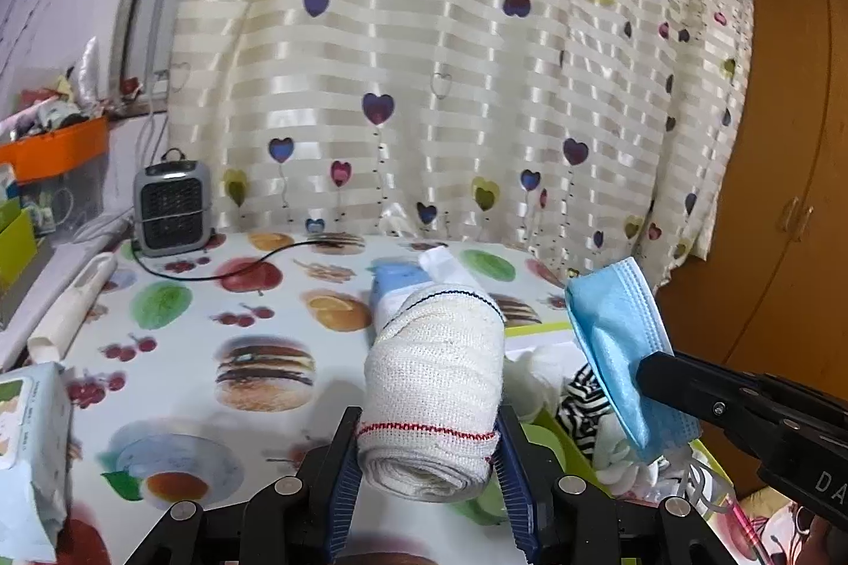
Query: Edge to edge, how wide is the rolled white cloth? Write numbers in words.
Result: Forty-one millimetres
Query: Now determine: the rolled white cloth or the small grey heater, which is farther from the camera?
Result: The small grey heater
